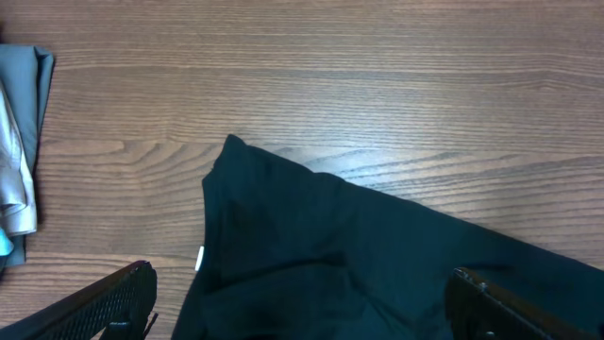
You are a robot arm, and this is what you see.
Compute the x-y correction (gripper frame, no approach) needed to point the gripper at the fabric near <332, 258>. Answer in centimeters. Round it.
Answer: right: 3 cm; down: 16 cm
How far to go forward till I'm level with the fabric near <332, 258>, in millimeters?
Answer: approximately 182 mm
